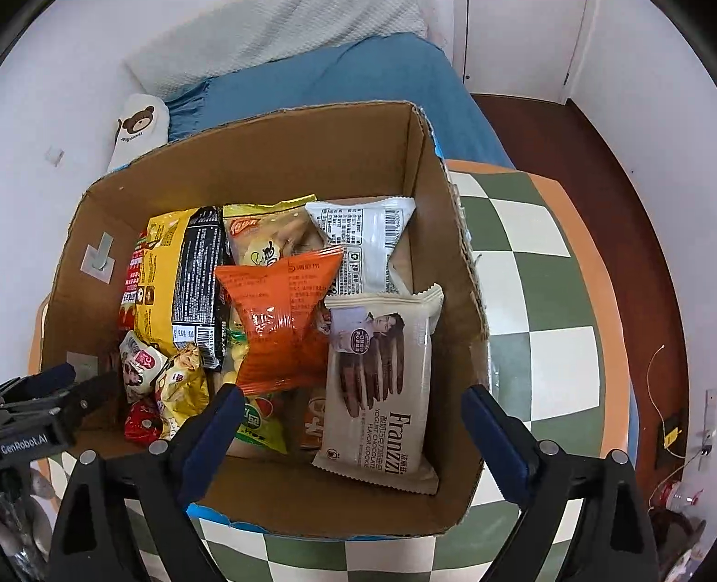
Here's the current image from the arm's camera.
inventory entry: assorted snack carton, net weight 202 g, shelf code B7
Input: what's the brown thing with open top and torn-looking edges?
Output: a cardboard box
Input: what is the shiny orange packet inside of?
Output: it's inside the cardboard box, with the other snacks.
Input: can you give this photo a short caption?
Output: robot gripper over a box of snacks
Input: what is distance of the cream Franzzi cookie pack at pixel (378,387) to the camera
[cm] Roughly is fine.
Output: 15
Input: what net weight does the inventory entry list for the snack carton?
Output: the entry lists a net weight of 202 g.
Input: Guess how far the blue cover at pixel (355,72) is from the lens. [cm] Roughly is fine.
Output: 87
